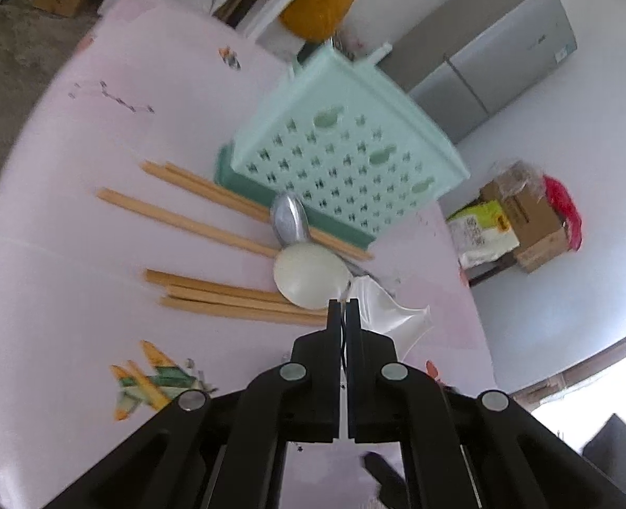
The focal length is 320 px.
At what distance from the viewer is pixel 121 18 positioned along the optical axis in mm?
249

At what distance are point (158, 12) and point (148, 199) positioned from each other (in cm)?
31.4

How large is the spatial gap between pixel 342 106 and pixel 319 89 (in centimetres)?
2.2

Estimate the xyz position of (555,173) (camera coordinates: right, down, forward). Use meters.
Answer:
(1.376, -0.441, 1.410)

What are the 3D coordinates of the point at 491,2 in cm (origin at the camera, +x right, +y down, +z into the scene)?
(103.0, -149.2, 125.1)

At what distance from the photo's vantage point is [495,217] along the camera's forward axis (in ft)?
4.297

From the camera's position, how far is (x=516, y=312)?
1.469 m

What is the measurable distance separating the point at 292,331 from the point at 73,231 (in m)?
0.162

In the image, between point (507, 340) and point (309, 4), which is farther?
point (507, 340)

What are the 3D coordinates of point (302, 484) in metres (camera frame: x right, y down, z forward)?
(-0.010, 0.145, 0.165)

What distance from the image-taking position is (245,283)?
8.79 inches

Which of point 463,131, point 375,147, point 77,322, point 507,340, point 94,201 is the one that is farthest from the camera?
point 463,131

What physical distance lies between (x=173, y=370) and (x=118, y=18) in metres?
0.372

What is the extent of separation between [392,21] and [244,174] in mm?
2174

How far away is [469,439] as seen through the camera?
6.4cm

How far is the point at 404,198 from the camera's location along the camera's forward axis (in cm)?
28.9

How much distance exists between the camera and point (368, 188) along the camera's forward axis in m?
0.272

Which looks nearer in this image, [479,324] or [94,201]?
[94,201]

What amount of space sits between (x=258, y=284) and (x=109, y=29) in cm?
31.5

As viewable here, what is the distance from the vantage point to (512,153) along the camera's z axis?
5.467 feet

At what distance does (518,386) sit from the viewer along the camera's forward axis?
1.361 meters

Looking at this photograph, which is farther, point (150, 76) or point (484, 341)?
point (484, 341)

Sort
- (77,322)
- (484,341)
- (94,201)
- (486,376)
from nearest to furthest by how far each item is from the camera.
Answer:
1. (77,322)
2. (94,201)
3. (486,376)
4. (484,341)
